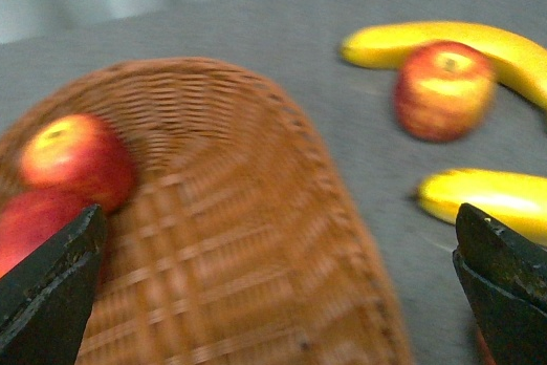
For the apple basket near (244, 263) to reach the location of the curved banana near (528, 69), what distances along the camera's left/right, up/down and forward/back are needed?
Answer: right 9.1 inches / up 5.3 inches / forward 2.4 inches
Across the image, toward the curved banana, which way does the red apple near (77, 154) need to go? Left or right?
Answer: right
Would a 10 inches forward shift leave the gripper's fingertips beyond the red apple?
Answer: yep
